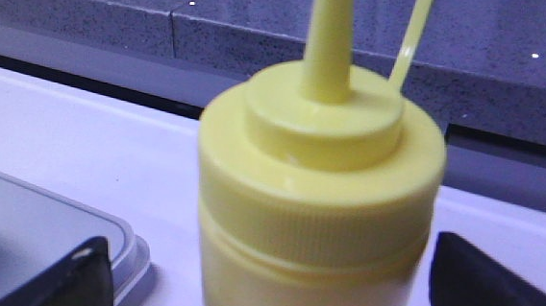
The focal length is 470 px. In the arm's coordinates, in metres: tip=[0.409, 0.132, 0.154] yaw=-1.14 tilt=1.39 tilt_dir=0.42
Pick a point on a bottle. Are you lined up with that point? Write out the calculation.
Bottle: pixel (323, 163)
Where the gripper would land, going straight down: (284, 270)
Gap right in the picture ≈ 0.007 m
Gap up in the picture ≈ -0.004 m
Picture right, in the arm's axes = (cos(yaw), sin(yaw)) = (cos(-1.14), sin(-1.14)) = (0.418, -0.909)
Picture up, in the arm's axes = (-sin(yaw), cos(yaw)) = (0.909, 0.418)
Move = gap right × picture right + gap up × picture up = 0.007 × (0.418, -0.909) + (-0.004) × (0.909, 0.418) = (-0.001, -0.008) m
Goal = tip + move = (0.409, 0.132) + (-0.001, -0.008) = (0.408, 0.124) m
Distance to move = √((-0.001)² + (-0.008)²) = 0.008 m
Lined up (within 0.02 m)? 0.008 < 0.02, so yes
